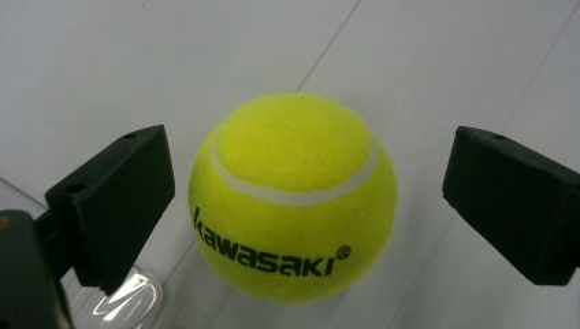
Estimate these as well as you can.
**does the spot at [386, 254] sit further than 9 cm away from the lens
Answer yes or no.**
yes

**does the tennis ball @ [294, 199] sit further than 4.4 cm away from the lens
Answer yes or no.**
yes

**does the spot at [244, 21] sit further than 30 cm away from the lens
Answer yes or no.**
no

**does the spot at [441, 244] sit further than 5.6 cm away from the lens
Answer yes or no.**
yes

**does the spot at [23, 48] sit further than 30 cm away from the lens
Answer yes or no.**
no

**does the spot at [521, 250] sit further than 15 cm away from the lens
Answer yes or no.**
no

